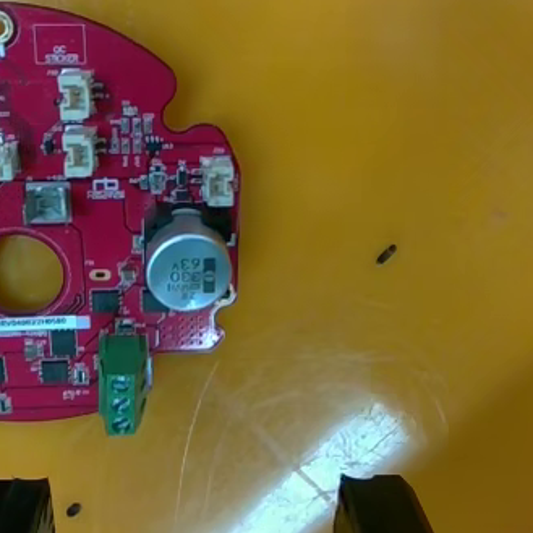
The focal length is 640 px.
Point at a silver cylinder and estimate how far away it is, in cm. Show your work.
Location: (182, 264)
Edge pixels: (156, 233), (217, 298)
Size in the image = √((217 - 156)² + (298 - 233)²) = 89 px
Actual size ≈ 1.7 cm
Depth = focal length × actual size / size in the image = 640 × 1.7 / 89 = 12.2 cm
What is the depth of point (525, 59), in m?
0.14
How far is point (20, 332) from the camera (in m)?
0.14
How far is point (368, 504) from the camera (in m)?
0.09
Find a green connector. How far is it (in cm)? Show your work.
Location: (125, 383)
Edge pixels: (123, 334), (123, 434)
Size in the image = 434 - 334 = 100 px
Actual size ≈ 2.0 cm
Depth = focal length × actual size / size in the image = 640 × 2.0 / 100 = 12.8 cm
